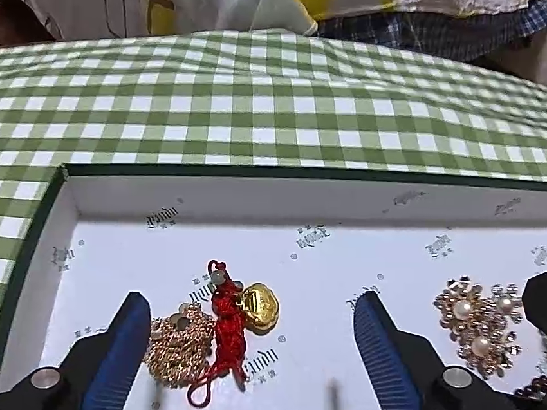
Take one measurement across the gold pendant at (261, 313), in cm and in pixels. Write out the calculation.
Actual span ≈ 2.2 cm
Edges: (254, 283), (266, 333)
Span in pixels = √((266 − 254)² + (333 − 283)²) = 51 px
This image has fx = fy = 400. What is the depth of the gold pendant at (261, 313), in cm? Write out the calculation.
Distance from the camera = focal length × actual span / span in pixels = 400 × 2.2 / 51 = 17.3 cm
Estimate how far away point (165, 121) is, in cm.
25.8
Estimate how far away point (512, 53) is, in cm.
131.7
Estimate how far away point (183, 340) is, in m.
0.150
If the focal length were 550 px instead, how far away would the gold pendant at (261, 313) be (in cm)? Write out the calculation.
Distance from the camera = focal length × actual span / span in pixels = 550 × 2.2 / 51 = 23.7 cm
